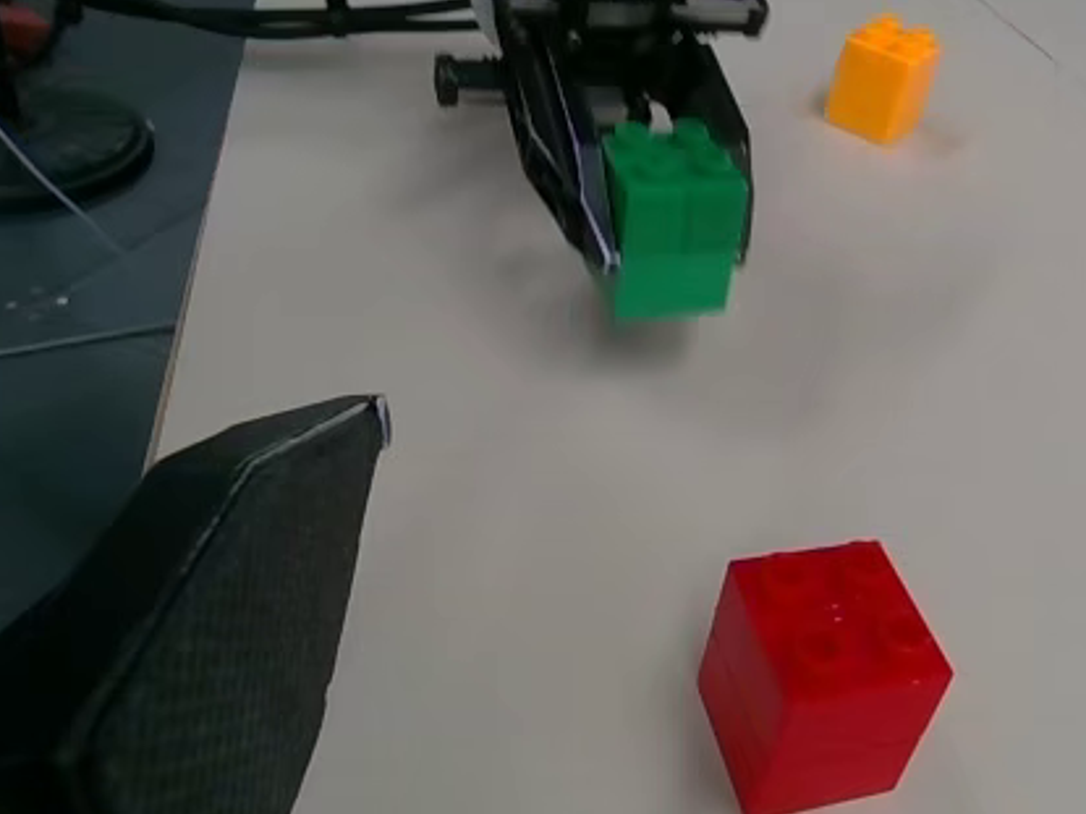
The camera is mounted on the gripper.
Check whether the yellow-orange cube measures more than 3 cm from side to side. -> Yes.
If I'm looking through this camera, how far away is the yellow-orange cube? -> The yellow-orange cube has a depth from the camera of 40.8 cm.
